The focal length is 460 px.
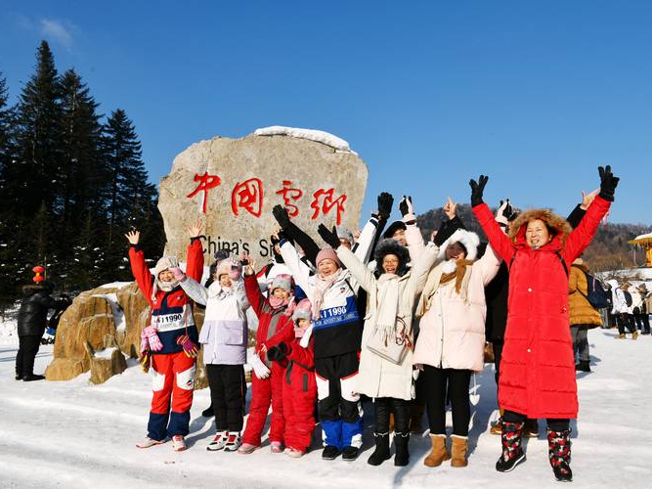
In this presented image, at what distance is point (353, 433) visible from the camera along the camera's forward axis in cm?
336

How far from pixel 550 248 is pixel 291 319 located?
1.94 m

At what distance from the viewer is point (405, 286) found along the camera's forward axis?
330 centimetres

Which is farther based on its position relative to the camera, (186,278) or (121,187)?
(121,187)

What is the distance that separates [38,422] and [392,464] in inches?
145

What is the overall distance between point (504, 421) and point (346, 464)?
1.12 metres

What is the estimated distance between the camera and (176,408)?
12.2ft

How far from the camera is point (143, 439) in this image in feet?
13.2

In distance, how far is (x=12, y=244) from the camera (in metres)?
21.9

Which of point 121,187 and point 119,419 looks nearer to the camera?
point 119,419

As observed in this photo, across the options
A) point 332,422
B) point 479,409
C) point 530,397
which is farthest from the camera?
point 479,409

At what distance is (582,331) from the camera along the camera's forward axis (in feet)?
22.0

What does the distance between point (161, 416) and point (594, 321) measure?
15.0 ft

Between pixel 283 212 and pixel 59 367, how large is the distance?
16.3 feet

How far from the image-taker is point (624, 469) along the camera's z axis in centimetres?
304

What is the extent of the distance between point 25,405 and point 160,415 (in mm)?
2836

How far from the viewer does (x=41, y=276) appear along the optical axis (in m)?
8.08

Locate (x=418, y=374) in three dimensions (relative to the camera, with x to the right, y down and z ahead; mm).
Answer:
(661, 923, 3302)

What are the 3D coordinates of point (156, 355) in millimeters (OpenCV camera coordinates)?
(-1396, 915, 3808)

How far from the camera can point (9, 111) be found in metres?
28.6

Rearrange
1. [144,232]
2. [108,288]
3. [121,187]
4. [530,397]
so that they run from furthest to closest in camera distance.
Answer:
[121,187] → [144,232] → [108,288] → [530,397]

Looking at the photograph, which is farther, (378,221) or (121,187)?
(121,187)

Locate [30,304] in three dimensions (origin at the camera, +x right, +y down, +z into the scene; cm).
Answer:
(-463, 94, 722)
